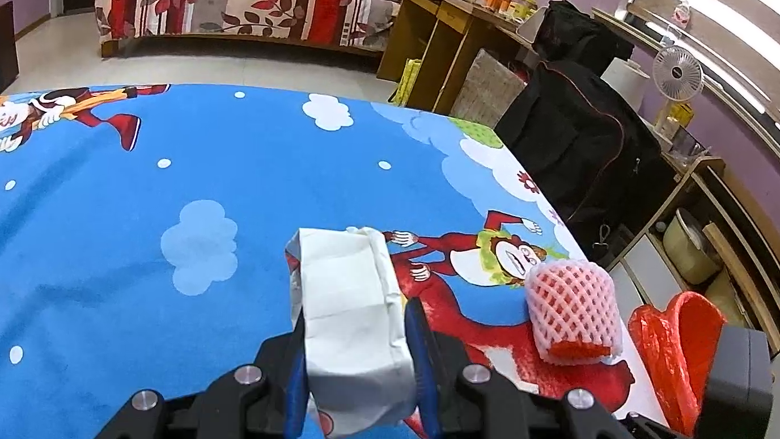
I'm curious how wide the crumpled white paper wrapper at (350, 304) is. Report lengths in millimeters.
About 30 millimeters.
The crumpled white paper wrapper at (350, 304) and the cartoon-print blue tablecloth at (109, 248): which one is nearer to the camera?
The crumpled white paper wrapper.
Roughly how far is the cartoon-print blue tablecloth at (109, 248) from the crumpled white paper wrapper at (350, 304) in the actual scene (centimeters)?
About 19.2 centimeters.
